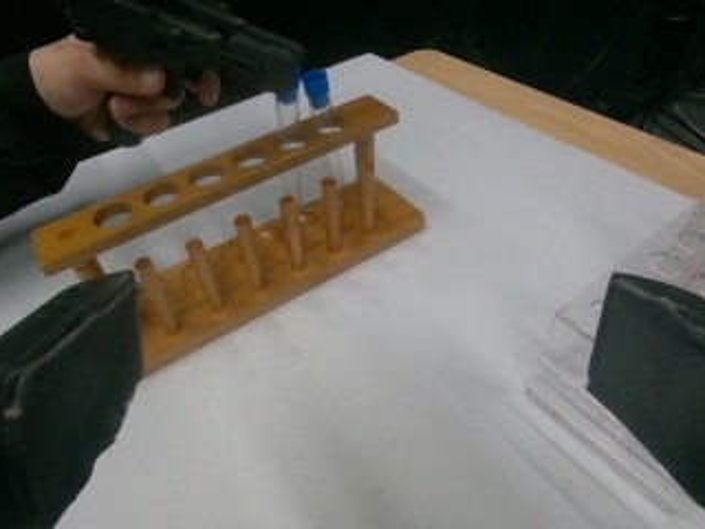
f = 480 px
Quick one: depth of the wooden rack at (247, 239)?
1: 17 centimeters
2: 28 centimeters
2
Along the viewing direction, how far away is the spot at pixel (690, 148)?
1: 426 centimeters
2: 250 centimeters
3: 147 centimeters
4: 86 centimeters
3
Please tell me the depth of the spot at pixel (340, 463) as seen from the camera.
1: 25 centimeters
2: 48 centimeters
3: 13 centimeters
1
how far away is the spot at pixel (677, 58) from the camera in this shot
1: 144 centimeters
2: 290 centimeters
1
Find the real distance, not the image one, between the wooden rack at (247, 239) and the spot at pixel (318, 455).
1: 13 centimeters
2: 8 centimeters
1
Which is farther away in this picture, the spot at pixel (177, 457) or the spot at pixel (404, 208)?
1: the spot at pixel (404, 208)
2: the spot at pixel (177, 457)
1
